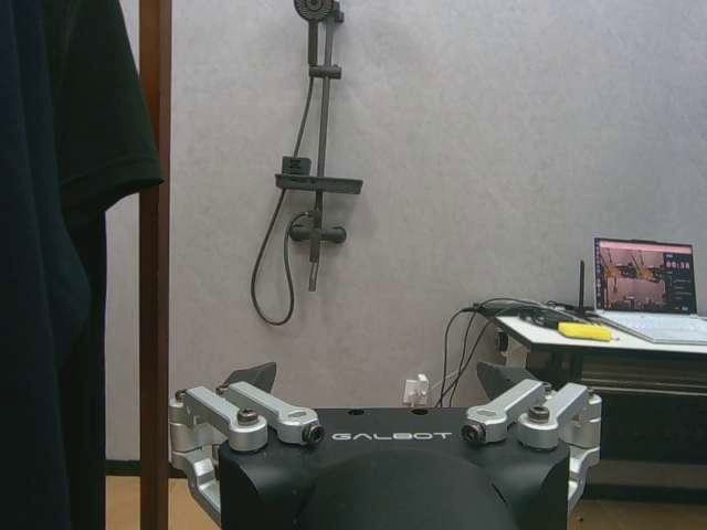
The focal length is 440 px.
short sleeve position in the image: x=105, y=110
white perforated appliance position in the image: No white perforated appliance in view
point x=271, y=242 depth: 1.54 m
